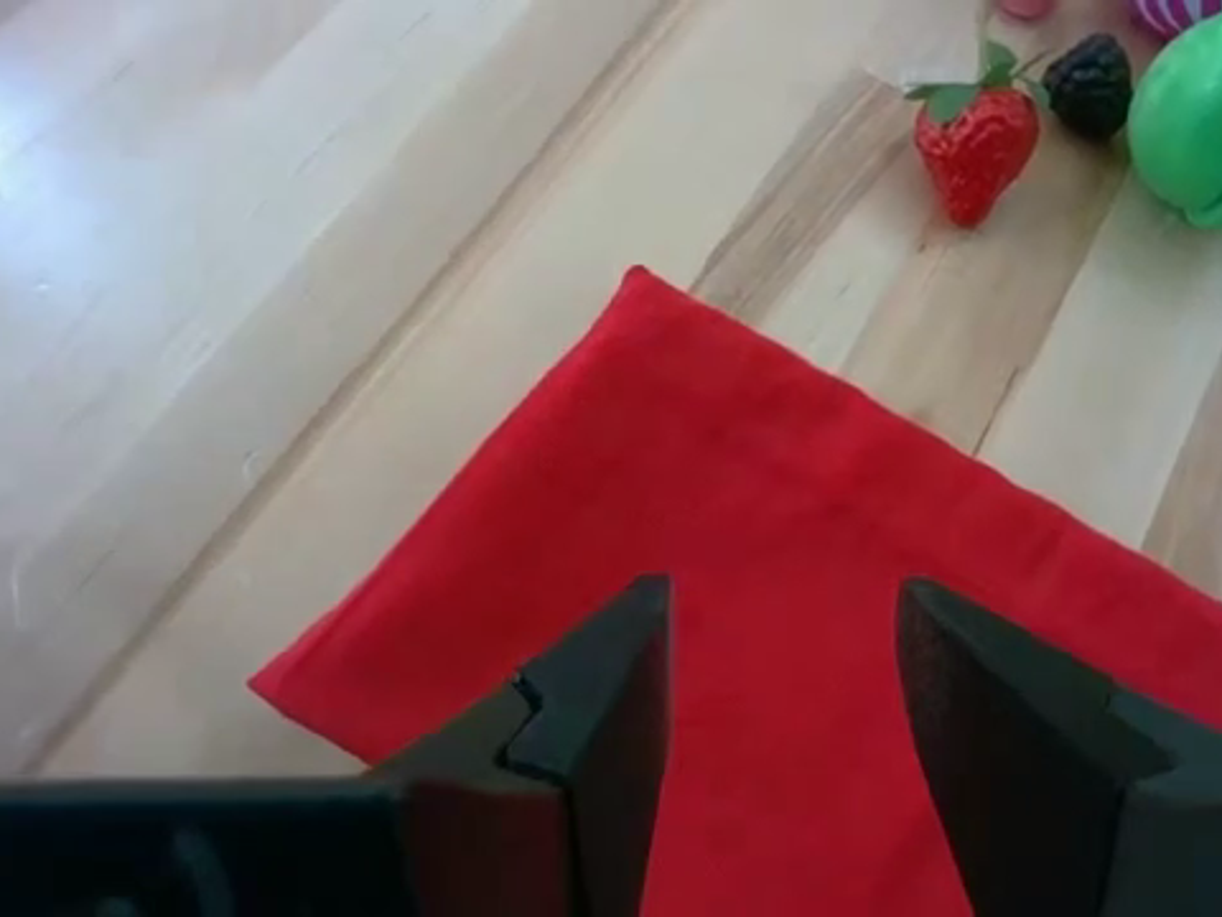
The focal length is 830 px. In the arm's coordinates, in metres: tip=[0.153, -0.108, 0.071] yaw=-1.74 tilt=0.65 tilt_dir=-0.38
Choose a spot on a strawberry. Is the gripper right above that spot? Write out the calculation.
Strawberry: at (978, 115)
Where the gripper would land: (701, 650)
Offset right in the image ≈ 0.072 m
Offset up in the image ≈ 0.140 m
Image right, in the arm's axes = (cos(yaw), sin(yaw)) = (cos(-1.74), sin(-1.74)) = (-0.168, -0.986)
Image up, in the arm's axes = (-sin(yaw), cos(yaw)) = (0.986, -0.168)
Move = offset right × image right + offset up × image up = 0.072 × (-0.168, -0.986) + 0.140 × (0.986, -0.168) = (0.126, -0.095) m
New position = tip + move = (0.153, -0.108) + (0.126, -0.095) = (0.279, -0.203) m
Length of the move = √(0.126² + (-0.095)²) = 0.158 m
Lined up (within 0.02 m)? 0.158 ≥ 0.02, so no
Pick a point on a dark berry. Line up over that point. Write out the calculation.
Dark berry: at (1088, 77)
Where the gripper would land: (701, 650)
Offset right in the image ≈ 0.114 m
Offset up in the image ≈ 0.168 m
Image right, in the arm's axes = (cos(yaw), sin(yaw)) = (cos(-1.74), sin(-1.74)) = (-0.168, -0.986)
Image up, in the arm's axes = (-sin(yaw), cos(yaw)) = (0.986, -0.168)
Move = offset right × image right + offset up × image up = 0.114 × (-0.168, -0.986) + 0.168 × (0.986, -0.168) = (0.146, -0.141) m
New position = tip + move = (0.153, -0.108) + (0.146, -0.141) = (0.299, -0.249) m
Length of the move = √(0.146² + (-0.141)²) = 0.203 m
Already lined up (within 0.02 m)? 0.203 ≥ 0.02, so no
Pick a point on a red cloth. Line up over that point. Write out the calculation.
Red cloth: at (691, 459)
Where the gripper would land: (701, 650)
Offset right in the image ≈ -0.003 m
Offset up in the image ≈ 0.045 m
Image right, in the arm's axes = (cos(yaw), sin(yaw)) = (cos(-1.74), sin(-1.74)) = (-0.168, -0.986)
Image up, in the arm's axes = (-sin(yaw), cos(yaw)) = (0.986, -0.168)
Move = offset right × image right + offset up × image up = -0.003 × (-0.168, -0.986) + 0.045 × (0.986, -0.168) = (0.045, -0.005) m
New position = tip + move = (0.153, -0.108) + (0.045, -0.005) = (0.198, -0.113) m
Length of the move = √(0.045² + (-0.005)²) = 0.045 m
Already lined up (within 0.02 m)? 0.045 ≥ 0.02, so no
